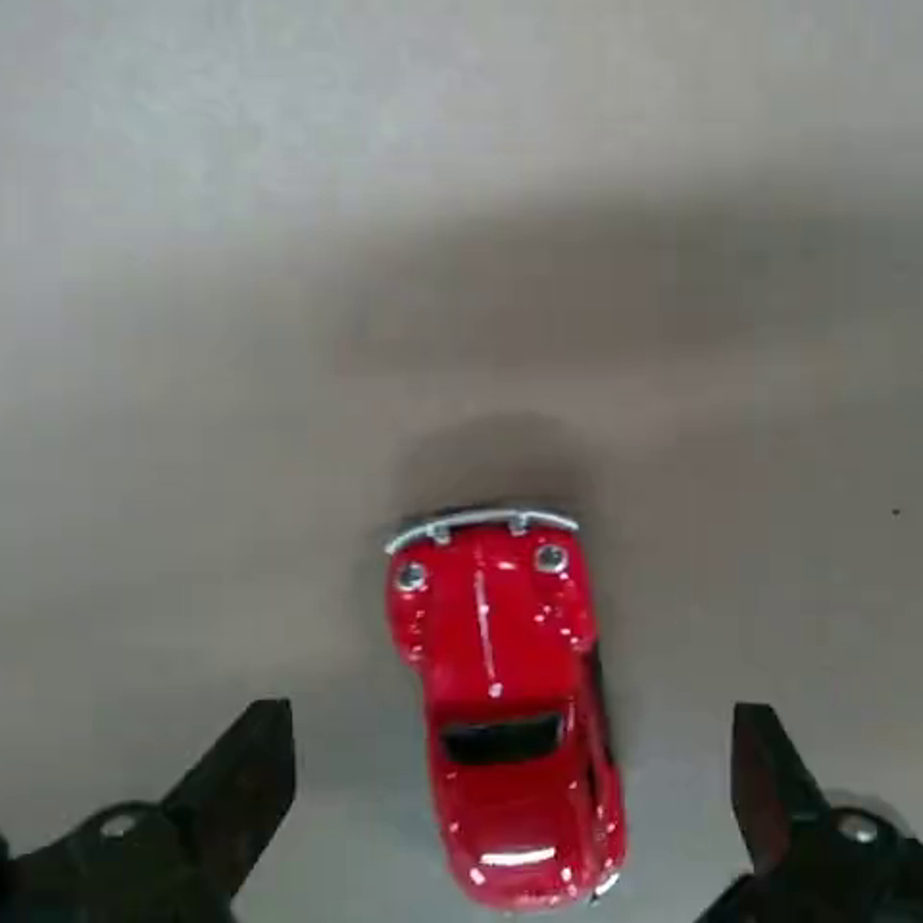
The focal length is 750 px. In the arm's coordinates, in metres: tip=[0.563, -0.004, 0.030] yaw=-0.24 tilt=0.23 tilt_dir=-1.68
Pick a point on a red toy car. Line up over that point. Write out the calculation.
Red toy car: at (502, 706)
Spot straight below the gripper: (517, 709)
Error right in the image ≈ -0.003 m
Error up in the image ≈ 0.000 m
Image right, in the arm's axes = (cos(yaw), sin(yaw)) = (cos(-0.24), sin(-0.24)) = (0.971, -0.238)
Image up, in the arm's axes = (-sin(yaw), cos(yaw)) = (0.238, 0.971)
Move = error right · image right + error up · image up = -0.003 · (0.971, -0.238) + 0.000 · (0.238, 0.971) = (-0.003, 0.001) m
Goal = tip + move = (0.563, -0.004) + (-0.003, 0.001) = (0.560, -0.003) m
Distance to move = √((-0.003)² + 0.001²) = 0.003 m
Lined up before the move (within 0.02 m)? 0.003 < 0.02, so yes
